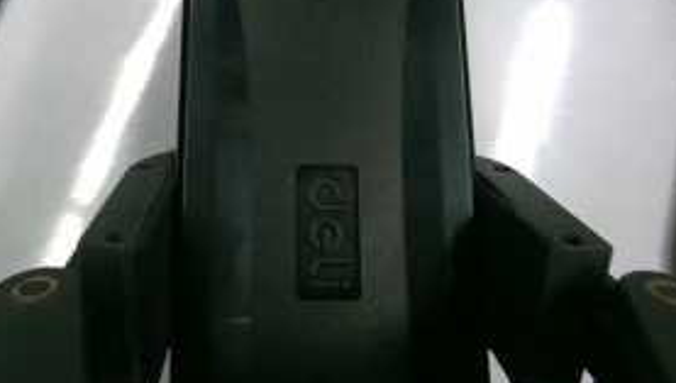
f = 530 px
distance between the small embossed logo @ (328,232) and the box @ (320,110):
1.8 cm.
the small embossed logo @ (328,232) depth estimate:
7.8 cm.
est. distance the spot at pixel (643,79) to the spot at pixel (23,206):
14.3 cm.
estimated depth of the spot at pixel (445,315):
7.9 cm.
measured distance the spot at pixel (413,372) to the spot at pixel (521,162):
6.3 cm.
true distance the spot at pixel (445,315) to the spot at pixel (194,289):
3.6 cm.
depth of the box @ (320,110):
8.0 cm.
